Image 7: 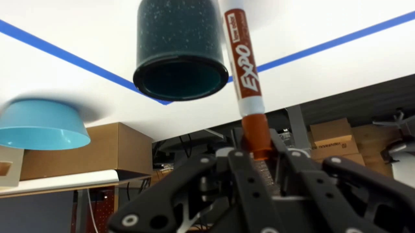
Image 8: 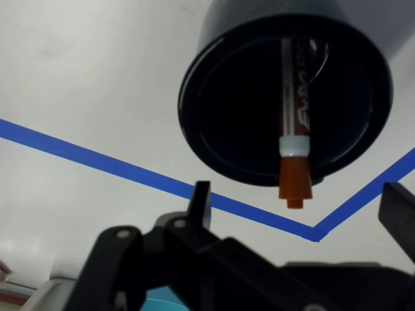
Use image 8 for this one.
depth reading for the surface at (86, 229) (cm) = 40.9
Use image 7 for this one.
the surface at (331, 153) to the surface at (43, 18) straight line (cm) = 384.1
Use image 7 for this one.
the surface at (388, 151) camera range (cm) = 321.0
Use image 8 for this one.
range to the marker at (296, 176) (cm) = 16.8
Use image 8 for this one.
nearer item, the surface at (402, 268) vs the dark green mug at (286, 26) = dark green mug at (286, 26)
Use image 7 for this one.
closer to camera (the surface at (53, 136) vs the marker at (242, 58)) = marker at (242, 58)
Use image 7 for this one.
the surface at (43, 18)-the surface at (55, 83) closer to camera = surface at (43, 18)
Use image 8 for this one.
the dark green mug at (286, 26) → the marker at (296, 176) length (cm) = 7.9
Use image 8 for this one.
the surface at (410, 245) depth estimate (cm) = 12.6
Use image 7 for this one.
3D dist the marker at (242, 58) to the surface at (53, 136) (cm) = 55.7
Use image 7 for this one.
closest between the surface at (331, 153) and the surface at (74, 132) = surface at (74, 132)
